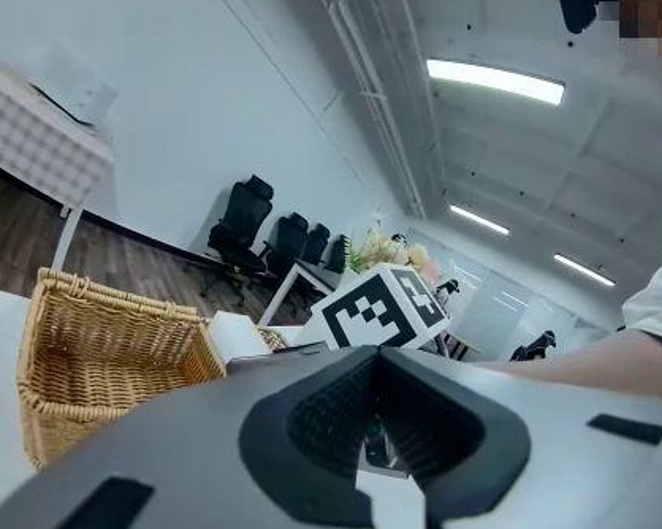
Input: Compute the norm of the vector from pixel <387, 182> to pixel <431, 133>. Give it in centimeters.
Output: 124.4 cm.
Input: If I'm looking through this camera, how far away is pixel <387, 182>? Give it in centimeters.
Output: 431.2 cm.
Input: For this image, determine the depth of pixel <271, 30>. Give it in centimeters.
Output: 163.6 cm.
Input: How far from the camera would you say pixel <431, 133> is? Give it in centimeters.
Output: 347.9 cm.
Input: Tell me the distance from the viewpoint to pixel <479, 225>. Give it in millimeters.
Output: 4648 mm.
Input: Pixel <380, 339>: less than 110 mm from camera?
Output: No.
